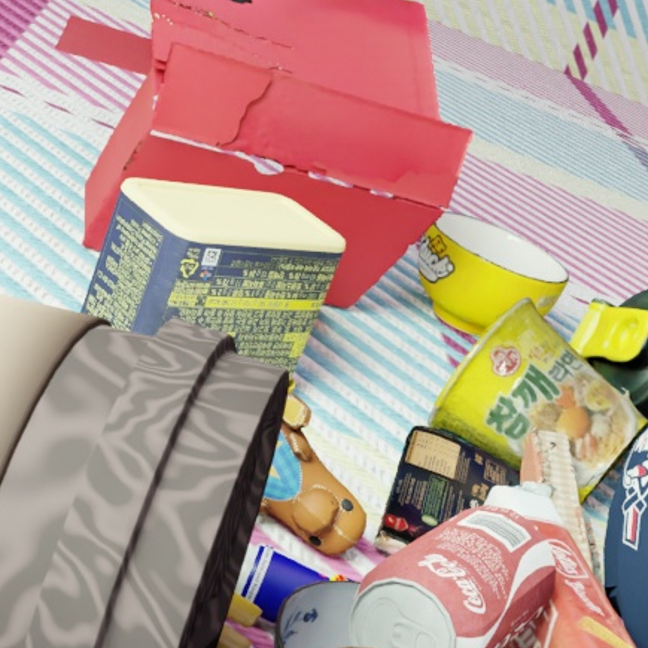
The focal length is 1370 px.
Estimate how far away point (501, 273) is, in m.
1.026
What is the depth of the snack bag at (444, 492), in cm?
75.8
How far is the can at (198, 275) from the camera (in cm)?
77.2
